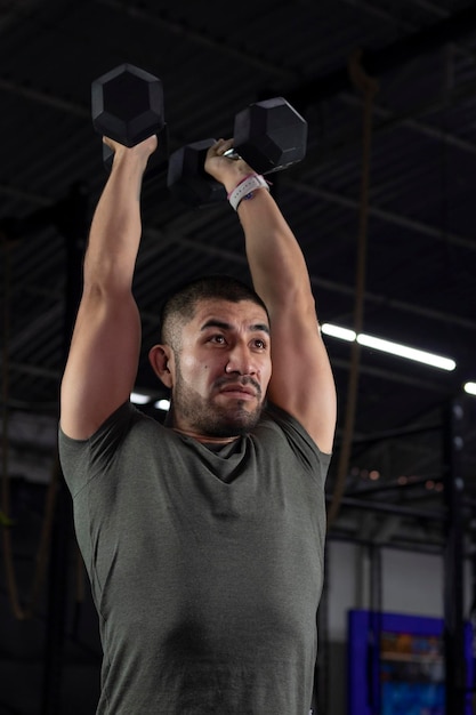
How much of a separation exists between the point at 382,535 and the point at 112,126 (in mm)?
10995

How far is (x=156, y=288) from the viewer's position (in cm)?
828

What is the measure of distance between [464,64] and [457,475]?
238 cm

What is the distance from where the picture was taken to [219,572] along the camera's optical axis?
144 cm

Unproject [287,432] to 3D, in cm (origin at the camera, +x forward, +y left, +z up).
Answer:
(166, -7, -11)

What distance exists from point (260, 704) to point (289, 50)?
16.7 feet

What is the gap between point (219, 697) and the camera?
1398 millimetres

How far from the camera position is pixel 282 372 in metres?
1.70

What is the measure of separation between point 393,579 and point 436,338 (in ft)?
16.3

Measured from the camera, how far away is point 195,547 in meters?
1.45

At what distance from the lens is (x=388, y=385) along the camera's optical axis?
10188 millimetres

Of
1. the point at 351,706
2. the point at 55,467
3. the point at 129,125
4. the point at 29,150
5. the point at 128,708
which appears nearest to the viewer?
the point at 128,708

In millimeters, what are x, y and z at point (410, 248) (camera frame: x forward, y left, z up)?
(8055, -1215, 768)

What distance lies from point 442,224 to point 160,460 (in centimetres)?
641

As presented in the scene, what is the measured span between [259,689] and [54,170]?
5.82 meters

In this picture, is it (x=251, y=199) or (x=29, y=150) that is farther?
(x=29, y=150)

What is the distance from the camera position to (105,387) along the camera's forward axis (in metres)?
1.57

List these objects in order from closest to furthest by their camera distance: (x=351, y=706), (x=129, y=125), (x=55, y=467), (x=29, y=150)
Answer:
(x=129, y=125) → (x=55, y=467) → (x=29, y=150) → (x=351, y=706)

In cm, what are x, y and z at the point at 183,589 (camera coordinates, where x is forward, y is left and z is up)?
(142, 7, -29)

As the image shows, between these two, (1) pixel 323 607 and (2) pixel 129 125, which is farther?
(1) pixel 323 607

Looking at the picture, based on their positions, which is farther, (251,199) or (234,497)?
(251,199)

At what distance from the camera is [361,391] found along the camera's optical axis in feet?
33.6

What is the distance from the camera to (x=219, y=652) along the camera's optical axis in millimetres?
1412
